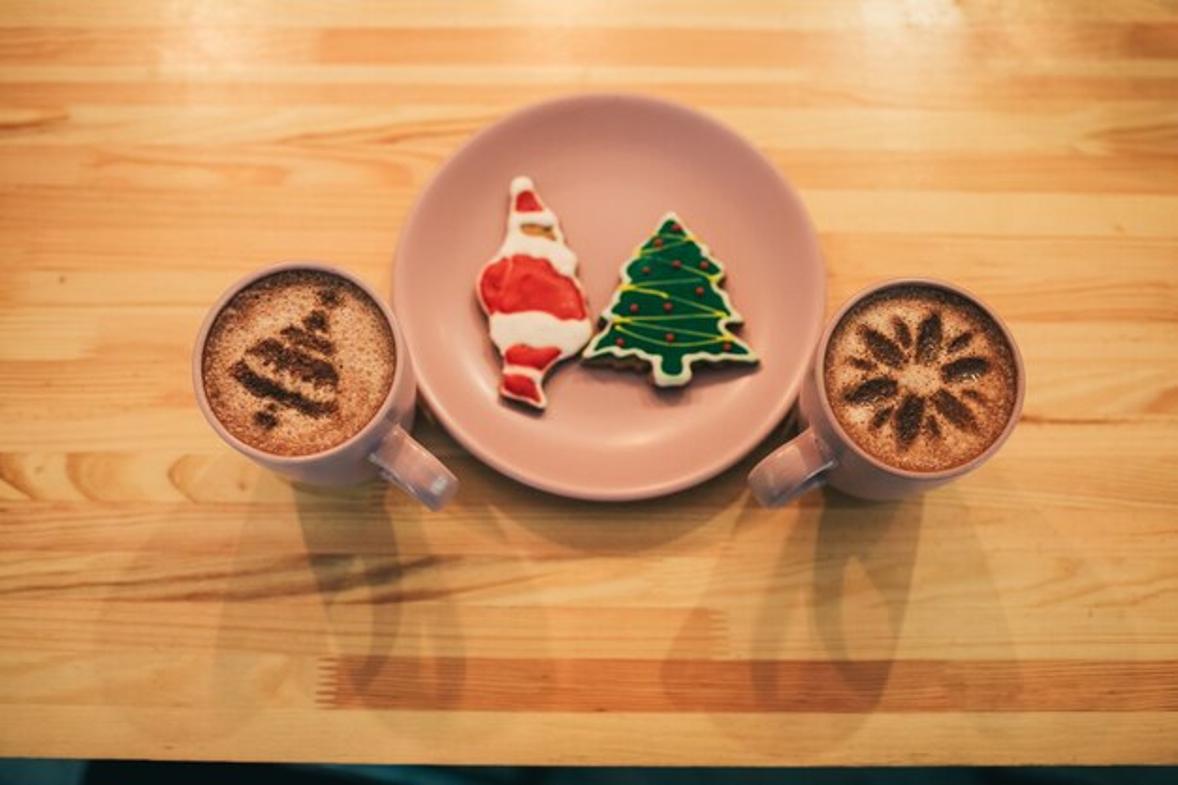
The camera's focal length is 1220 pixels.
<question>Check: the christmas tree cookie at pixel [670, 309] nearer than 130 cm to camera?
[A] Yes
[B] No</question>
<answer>[A] Yes</answer>
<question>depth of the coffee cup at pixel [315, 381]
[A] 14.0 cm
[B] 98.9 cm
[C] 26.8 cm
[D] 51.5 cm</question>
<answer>[D] 51.5 cm</answer>
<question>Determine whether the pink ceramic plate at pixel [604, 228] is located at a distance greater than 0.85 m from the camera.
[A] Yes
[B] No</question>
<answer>[B] No</answer>
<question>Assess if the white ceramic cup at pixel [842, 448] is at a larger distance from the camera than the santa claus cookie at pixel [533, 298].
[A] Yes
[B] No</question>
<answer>[B] No</answer>
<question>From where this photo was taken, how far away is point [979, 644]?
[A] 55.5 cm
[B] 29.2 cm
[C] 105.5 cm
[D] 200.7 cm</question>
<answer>[A] 55.5 cm</answer>
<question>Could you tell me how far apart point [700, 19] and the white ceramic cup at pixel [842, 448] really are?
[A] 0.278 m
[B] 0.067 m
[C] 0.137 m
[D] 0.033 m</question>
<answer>[A] 0.278 m</answer>
